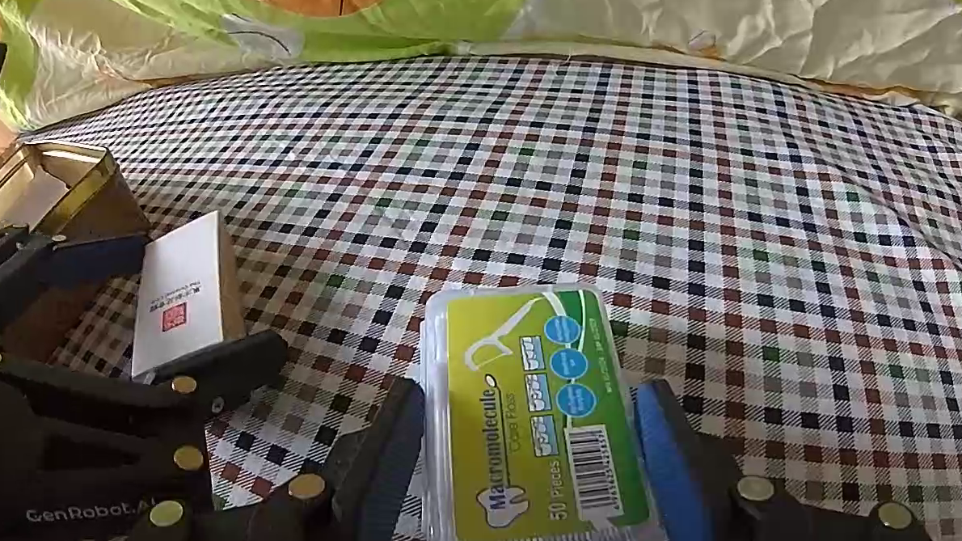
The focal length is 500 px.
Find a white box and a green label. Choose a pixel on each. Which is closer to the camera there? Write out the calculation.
White box: pixel (191, 309), depth ≈ 14.2 cm
Green label: pixel (542, 440), depth ≈ 10.7 cm
Comparison: 10.7 < 14.2
Closer to the camera: green label
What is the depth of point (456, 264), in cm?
18.8
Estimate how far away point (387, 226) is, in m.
0.21
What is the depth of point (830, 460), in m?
0.12
